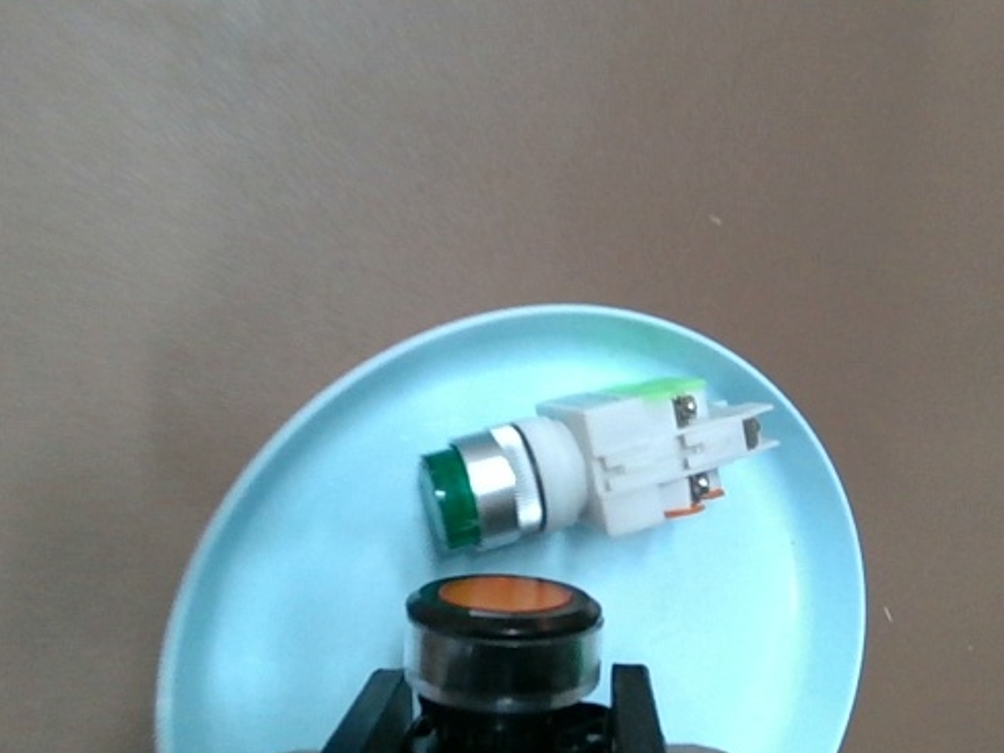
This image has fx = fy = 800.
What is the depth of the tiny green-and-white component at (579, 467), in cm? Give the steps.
Actual span ≈ 8.2 cm
Opposite edges: (426, 499), (761, 431)
Apparent span = √((761 − 426)² + (499 − 431)²) = 342 px
Depth = focal length × actual span / apparent span = 800 × 8.2 / 342 = 19.2 cm
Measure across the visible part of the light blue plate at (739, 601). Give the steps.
Actual span ≈ 17.5 cm
Opposite edges: (192, 561), (858, 547)
Apparent span = √((858 − 192)² + (561 − 547)²) = 666 px
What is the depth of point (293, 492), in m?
0.186
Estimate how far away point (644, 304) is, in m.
0.220
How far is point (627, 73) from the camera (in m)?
0.211
